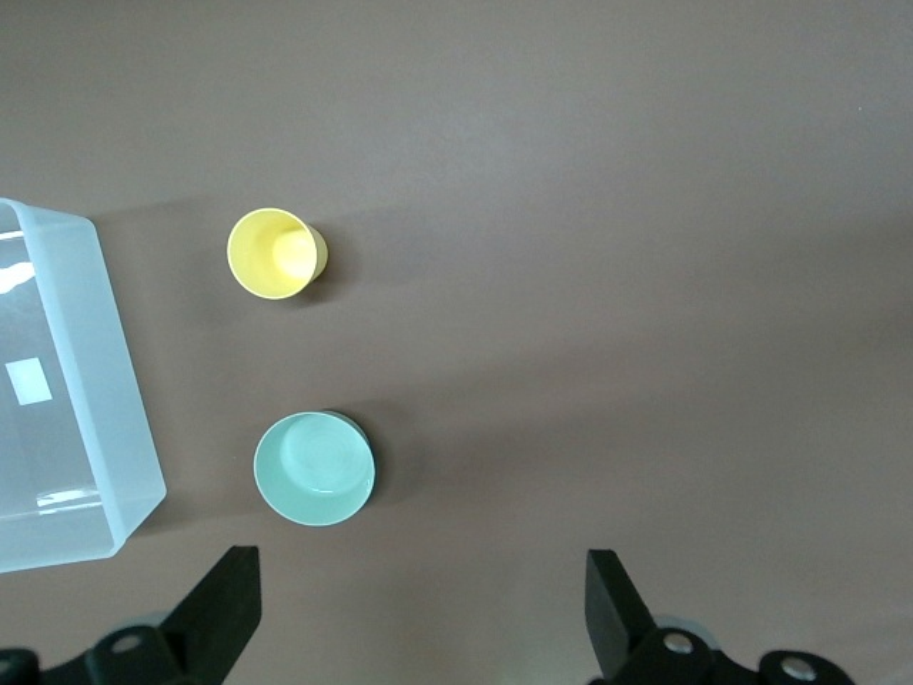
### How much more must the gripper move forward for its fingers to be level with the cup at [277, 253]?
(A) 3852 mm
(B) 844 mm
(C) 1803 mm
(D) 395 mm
(D)

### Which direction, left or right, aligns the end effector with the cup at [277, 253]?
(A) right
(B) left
(B)

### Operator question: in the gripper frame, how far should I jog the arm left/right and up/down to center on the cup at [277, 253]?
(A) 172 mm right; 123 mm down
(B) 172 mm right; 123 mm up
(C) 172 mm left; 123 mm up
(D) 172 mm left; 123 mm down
(C)

